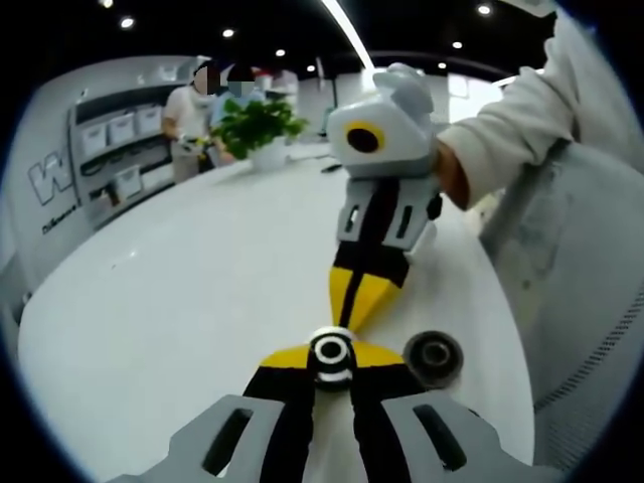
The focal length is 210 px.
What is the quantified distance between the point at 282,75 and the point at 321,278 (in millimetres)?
4580

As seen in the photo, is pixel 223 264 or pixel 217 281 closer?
pixel 217 281

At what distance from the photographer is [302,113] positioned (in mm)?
4397

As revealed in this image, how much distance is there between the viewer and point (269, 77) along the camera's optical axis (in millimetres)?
2633

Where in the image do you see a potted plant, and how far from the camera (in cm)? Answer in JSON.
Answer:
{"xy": [257, 125], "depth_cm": 62.1}

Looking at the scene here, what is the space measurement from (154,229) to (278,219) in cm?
33.5

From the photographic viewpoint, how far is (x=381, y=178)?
0.554ft

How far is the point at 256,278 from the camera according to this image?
0.713ft

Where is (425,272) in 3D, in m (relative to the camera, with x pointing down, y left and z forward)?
(0.026, -0.101, 0.204)

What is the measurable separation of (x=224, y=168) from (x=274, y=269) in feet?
3.60

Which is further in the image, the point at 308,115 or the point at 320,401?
the point at 308,115

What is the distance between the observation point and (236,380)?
4.66 inches

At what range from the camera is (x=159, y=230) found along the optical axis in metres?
0.38

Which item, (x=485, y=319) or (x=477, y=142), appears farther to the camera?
(x=477, y=142)

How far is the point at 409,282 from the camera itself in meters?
0.19

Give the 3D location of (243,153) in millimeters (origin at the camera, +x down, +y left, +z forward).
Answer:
(-342, 306, 680)

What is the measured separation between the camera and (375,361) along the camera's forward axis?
8.7 centimetres

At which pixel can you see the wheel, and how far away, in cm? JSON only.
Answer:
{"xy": [331, 350], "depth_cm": 12.5}

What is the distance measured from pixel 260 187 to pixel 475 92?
569.5 cm
